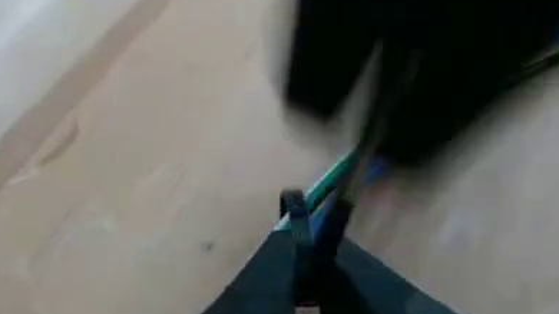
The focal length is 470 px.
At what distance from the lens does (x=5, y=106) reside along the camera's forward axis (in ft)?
0.500

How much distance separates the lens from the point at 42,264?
124mm

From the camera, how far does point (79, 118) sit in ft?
0.493

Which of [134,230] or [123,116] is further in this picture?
[123,116]

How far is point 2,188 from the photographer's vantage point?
0.447 ft

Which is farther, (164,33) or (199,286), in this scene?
(164,33)

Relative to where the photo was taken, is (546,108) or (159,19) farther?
(159,19)

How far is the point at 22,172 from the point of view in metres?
0.139

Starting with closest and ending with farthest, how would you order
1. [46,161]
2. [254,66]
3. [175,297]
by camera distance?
1. [175,297]
2. [46,161]
3. [254,66]

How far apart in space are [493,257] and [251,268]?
0.256 ft

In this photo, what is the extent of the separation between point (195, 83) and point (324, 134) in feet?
0.156

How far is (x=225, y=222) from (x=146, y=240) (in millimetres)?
23

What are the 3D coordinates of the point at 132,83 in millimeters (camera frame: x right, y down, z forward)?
(-51, -25, 158)

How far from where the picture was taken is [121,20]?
17.4cm

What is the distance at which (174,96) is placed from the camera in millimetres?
155

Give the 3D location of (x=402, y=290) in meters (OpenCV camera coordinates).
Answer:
(0.019, 0.021, 0.074)

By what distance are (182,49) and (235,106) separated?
33mm

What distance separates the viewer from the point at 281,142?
146mm

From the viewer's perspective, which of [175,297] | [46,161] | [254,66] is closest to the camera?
[175,297]

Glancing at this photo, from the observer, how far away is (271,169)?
0.463 ft

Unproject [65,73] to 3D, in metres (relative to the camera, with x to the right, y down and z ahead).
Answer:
(-0.076, -0.029, 0.160)

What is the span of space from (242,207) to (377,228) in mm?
39

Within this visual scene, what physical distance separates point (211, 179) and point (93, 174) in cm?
3.7
